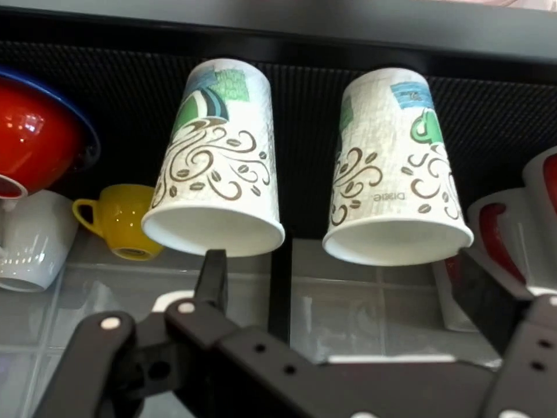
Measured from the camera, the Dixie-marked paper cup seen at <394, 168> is 24 cm away.
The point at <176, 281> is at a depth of 51 cm.
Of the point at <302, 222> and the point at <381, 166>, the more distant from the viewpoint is the point at <302, 222>.
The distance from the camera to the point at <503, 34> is 28 cm.
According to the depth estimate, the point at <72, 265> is 51 cm from the camera.
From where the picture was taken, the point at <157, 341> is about 11 cm away.
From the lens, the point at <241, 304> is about 51 cm away.
